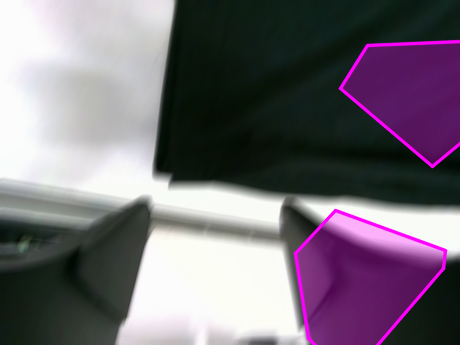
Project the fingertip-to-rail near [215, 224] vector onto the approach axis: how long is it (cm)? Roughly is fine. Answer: 5 cm.
